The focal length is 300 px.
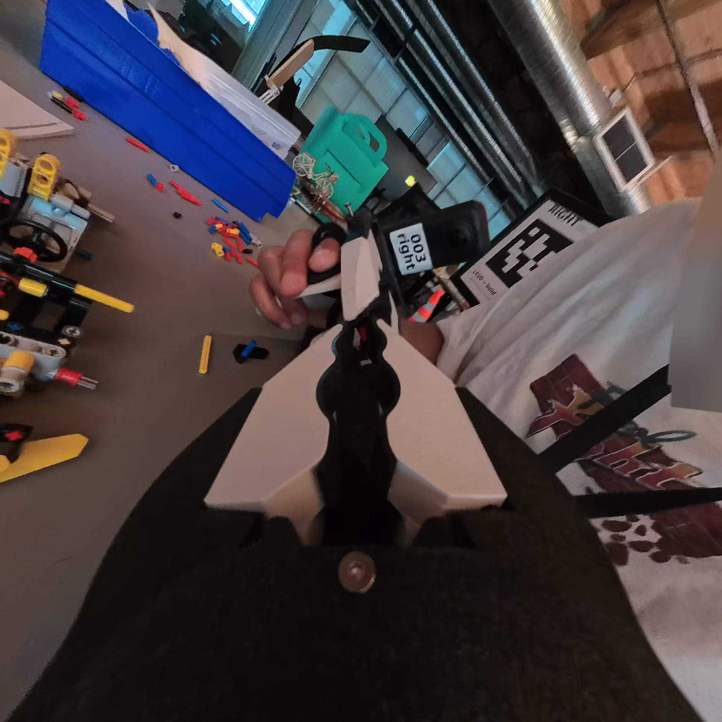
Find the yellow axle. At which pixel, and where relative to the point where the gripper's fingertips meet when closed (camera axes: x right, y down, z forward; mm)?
(205, 353), offset (-116, 9, 72)

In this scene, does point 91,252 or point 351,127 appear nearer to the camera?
point 91,252

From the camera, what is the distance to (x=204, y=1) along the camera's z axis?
4.331 meters

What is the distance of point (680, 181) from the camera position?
334.1 cm

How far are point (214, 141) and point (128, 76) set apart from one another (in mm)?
97

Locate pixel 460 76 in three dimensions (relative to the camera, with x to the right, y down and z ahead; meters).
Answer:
(1.473, -4.214, 4.487)

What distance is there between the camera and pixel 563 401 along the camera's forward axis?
0.270 m

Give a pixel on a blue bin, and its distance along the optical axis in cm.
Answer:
(156, 97), 36.4 cm

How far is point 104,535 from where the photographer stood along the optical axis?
126mm

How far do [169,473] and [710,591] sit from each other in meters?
0.277

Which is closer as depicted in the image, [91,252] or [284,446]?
[284,446]

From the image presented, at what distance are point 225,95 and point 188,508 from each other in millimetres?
526

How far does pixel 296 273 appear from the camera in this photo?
19.0 cm

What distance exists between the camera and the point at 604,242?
34.5cm

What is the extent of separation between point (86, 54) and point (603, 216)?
33.38 inches

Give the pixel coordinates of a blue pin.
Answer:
(249, 350)

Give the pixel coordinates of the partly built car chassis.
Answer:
(35, 297)

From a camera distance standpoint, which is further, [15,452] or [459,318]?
[459,318]

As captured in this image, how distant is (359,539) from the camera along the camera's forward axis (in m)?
0.189

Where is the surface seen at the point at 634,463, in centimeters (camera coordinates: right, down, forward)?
(19.8, 7.4, 22.0)

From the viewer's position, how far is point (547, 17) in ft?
8.301
